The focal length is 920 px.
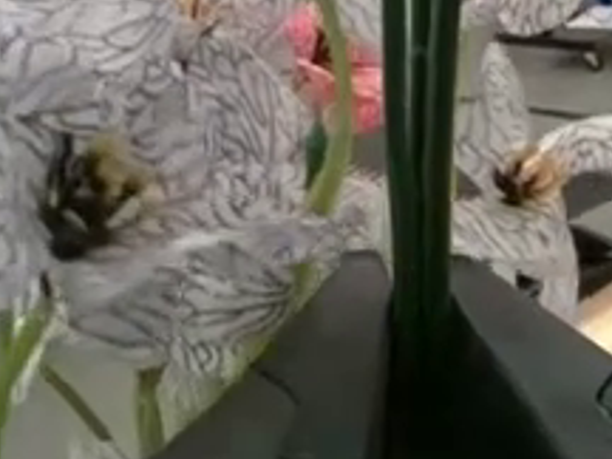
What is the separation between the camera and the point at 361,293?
0.094m

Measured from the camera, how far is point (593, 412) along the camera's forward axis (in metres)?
0.069

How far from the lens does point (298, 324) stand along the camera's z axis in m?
0.087

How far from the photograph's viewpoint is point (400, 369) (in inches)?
3.61

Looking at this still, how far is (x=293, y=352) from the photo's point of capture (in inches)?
3.13

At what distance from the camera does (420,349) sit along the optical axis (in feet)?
0.311

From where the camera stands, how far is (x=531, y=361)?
7.7 cm

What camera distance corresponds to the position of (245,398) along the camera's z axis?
71 millimetres
